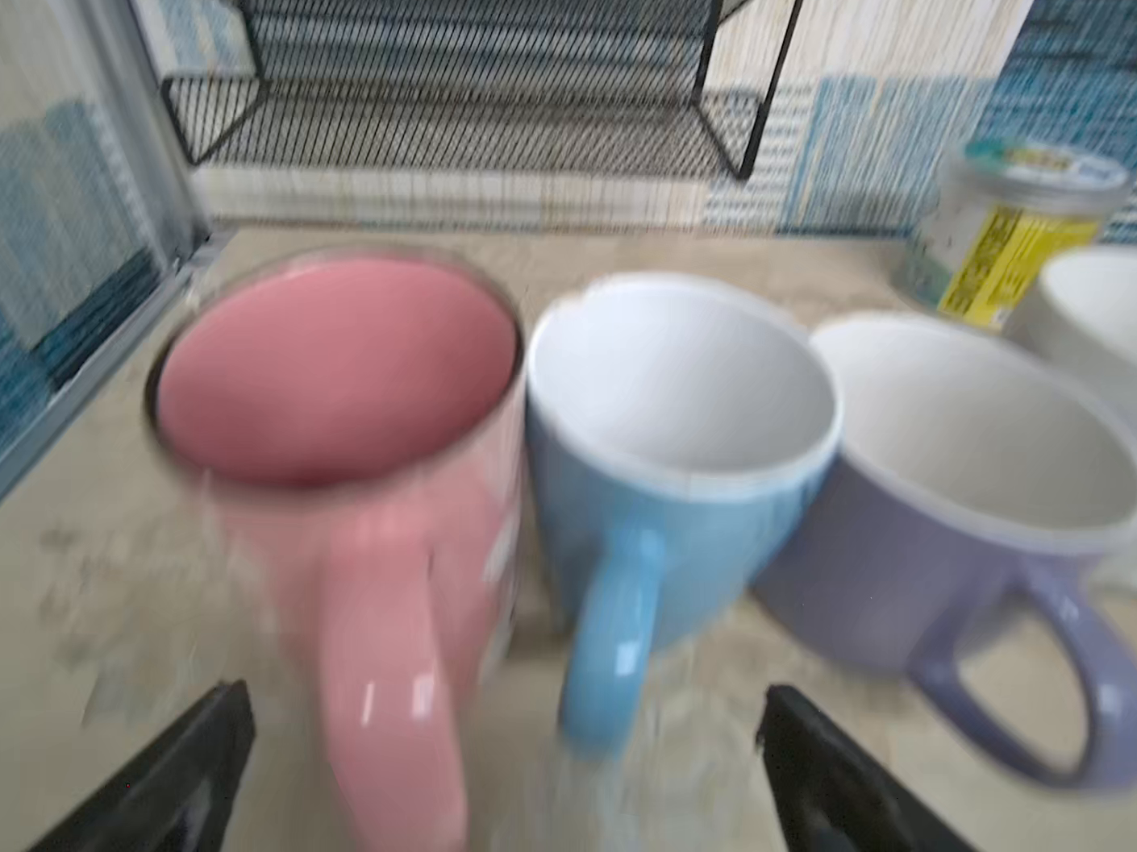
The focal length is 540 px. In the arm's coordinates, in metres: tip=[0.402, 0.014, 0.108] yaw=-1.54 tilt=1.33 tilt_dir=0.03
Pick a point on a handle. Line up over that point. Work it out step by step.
Handle: at (1119, 756)
Spot straight below the gripper: (501, 813)
Error right in the image ≈ 0.131 m
Error up in the image ≈ -0.004 m
Image right, in the arm's axes = (cos(yaw), sin(yaw)) = (cos(-1.54), sin(-1.54)) = (0.031, -1.000)
Image up, in the arm's axes = (-sin(yaw), cos(yaw)) = (1.000, 0.031)
Move = error right × image right + error up × image up = 0.131 × (0.031, -1.000) + (-0.004) × (1.000, 0.031) = (0.000, -0.131) m
Target = tip + move = (0.402, 0.014) + (0.000, -0.131) = (0.402, -0.117) m
Length of the move = √(0.000² + (-0.131)²) = 0.131 m
Lined up to begin with (within 0.02 m)? 0.131 ≥ 0.02, so no
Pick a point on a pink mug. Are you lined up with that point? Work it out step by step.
Pink mug: at (335, 400)
Spot straight below the gripper: (501, 813)
Error right in the image ≈ -0.052 m
Error up in the image ≈ 0.082 m
Image right, in the arm's axes = (cos(yaw), sin(yaw)) = (cos(-1.54), sin(-1.54)) = (0.031, -1.000)
Image up, in the arm's axes = (-sin(yaw), cos(yaw)) = (1.000, 0.031)
Move = error right × image right + error up × image up = -0.052 × (0.031, -1.000) + 0.082 × (1.000, 0.031) = (0.080, 0.055) m
Target = tip + move = (0.402, 0.014) + (0.080, 0.055) = (0.482, 0.069) m
Length of the move = √(0.080² + 0.055²) = 0.097 m
Lined up (within 0.02 m)? 0.097 ≥ 0.02, so no
